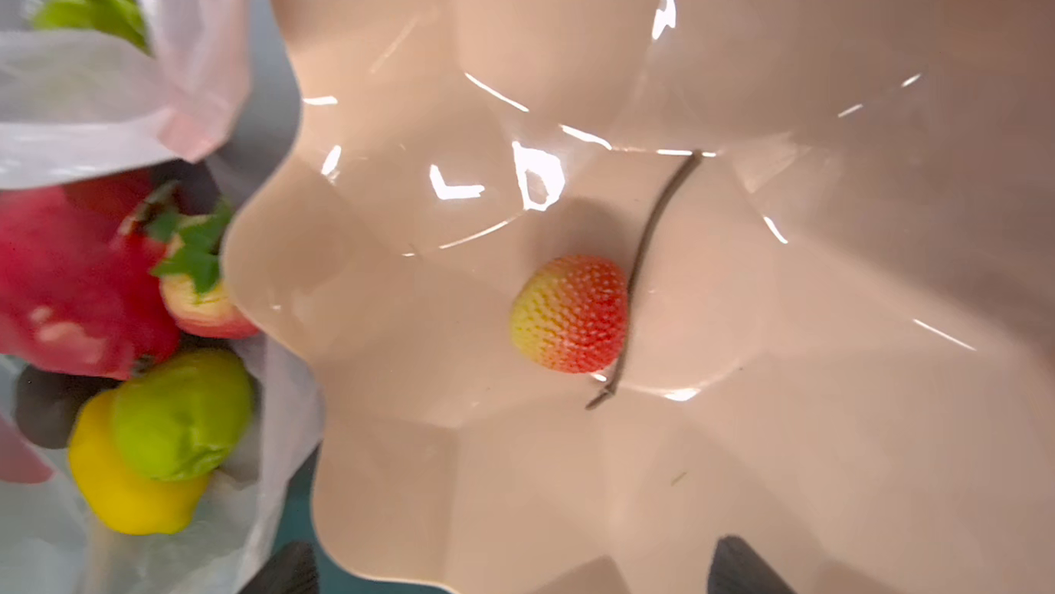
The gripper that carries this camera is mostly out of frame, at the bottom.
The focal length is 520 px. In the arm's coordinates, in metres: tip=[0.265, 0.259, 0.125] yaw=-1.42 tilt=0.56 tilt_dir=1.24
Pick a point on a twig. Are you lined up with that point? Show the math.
Twig: pixel (637, 264)
Spot straight below the gripper: (637, 370)
Gap right in the image ≈ -0.001 m
Gap up in the image ≈ 0.036 m
Image right, in the arm's axes = (cos(yaw), sin(yaw)) = (cos(-1.42), sin(-1.42)) = (0.150, -0.989)
Image up, in the arm's axes = (-sin(yaw), cos(yaw)) = (0.989, 0.150)
Move = gap right * image right + gap up * image up = -0.001 * (0.150, -0.989) + 0.036 * (0.989, 0.150) = (0.035, 0.006) m
Target = tip + move = (0.265, 0.259) + (0.035, 0.006) = (0.300, 0.265) m
Distance to move = sqrt(0.035^2 + 0.006^2) = 0.036 m
Lined up (within 0.02 m)? 0.036 >= 0.02, so no
